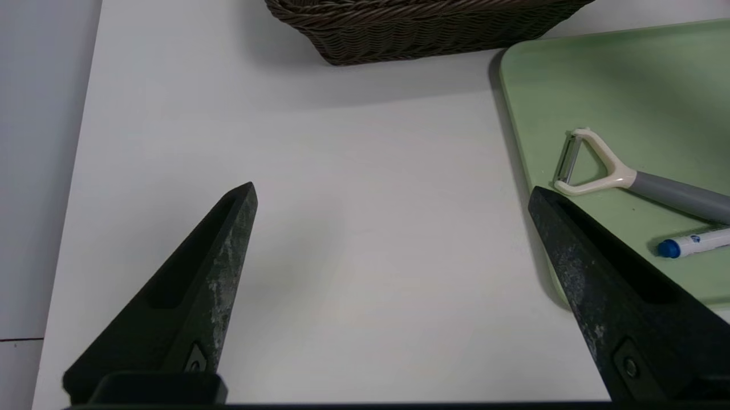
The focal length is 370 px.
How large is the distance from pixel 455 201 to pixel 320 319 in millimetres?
155

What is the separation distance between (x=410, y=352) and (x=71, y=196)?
13.71 inches

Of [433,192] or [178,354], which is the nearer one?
[178,354]

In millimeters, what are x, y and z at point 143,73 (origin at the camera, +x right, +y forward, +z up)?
(-240, 395, 145)

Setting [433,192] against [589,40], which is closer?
[433,192]

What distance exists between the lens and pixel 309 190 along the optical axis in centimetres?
33.9

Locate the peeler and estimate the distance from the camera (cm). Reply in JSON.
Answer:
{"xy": [616, 176], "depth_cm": 31.2}

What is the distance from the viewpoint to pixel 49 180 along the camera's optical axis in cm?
34.5

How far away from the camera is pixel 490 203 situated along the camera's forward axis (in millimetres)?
326

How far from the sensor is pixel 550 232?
0.112m

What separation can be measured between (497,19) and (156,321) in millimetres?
350

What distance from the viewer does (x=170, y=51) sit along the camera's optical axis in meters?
0.403

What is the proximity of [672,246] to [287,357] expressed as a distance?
32.0 centimetres

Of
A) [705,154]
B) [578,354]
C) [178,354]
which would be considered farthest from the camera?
[705,154]

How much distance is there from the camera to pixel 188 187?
0.347 m

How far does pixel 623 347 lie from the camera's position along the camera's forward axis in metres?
0.079

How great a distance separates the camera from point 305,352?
0.963ft

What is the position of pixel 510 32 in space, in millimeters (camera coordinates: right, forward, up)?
(140, 350, 168)
